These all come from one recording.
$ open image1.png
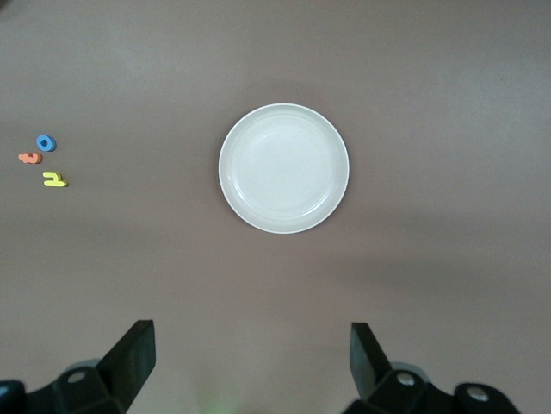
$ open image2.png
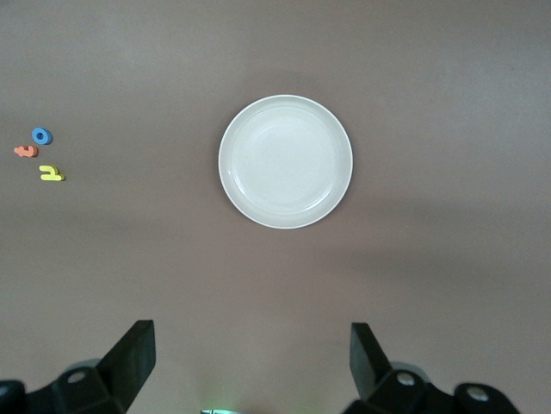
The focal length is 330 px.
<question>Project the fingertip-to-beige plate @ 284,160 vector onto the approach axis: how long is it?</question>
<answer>14.2 inches</answer>
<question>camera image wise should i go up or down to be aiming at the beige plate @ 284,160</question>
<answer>up</answer>
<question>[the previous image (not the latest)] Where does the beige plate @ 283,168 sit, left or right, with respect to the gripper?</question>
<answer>right</answer>
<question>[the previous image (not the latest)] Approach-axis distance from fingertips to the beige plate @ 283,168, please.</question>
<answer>14.7 inches</answer>
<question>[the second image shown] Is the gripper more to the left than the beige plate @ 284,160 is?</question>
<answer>yes</answer>
